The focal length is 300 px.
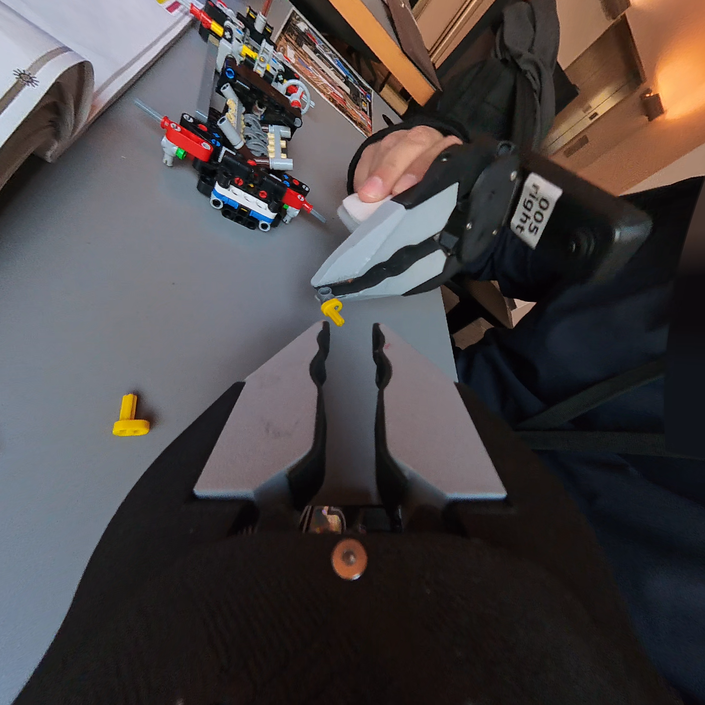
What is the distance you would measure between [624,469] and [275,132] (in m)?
0.362

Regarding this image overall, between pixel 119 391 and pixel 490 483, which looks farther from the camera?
pixel 119 391

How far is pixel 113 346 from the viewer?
129 mm

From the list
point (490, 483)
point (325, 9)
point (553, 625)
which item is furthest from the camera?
point (325, 9)

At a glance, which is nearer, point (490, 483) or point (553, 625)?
point (553, 625)

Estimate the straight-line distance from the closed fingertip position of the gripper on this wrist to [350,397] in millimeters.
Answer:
68

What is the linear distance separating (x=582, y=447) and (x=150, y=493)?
0.285 metres

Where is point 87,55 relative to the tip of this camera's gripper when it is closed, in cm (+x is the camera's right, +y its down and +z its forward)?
(-15.4, -15.8, 2.0)

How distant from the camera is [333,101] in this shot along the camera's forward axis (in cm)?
39.7

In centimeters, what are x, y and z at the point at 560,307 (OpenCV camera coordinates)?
(21.5, -4.7, 30.7)

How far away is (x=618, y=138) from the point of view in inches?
167.30

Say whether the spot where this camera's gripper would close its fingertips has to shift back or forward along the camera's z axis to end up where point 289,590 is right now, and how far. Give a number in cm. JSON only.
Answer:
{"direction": "back", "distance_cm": 10.6}

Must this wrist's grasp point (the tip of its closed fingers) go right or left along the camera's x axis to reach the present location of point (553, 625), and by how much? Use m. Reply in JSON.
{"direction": "right", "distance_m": 0.029}

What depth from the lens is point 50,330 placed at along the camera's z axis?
0.386ft

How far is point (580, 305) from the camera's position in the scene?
0.291 metres

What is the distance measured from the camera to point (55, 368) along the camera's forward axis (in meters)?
0.114

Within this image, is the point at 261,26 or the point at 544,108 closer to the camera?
the point at 261,26

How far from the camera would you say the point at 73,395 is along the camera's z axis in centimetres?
11.4

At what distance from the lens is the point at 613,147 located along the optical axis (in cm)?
425.7

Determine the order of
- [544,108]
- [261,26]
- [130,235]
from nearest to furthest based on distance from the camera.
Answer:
[130,235]
[261,26]
[544,108]

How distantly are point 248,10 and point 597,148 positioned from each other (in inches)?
246.95

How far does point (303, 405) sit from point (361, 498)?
11.6 centimetres

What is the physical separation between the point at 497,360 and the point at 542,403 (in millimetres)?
68

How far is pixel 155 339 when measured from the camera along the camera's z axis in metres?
0.140

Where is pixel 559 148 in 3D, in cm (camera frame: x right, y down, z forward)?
(346.7, -343.0, 496.6)

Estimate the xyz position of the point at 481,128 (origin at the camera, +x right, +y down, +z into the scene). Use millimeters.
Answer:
(448, -775, 1024)

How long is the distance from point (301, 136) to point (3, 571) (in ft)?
1.201
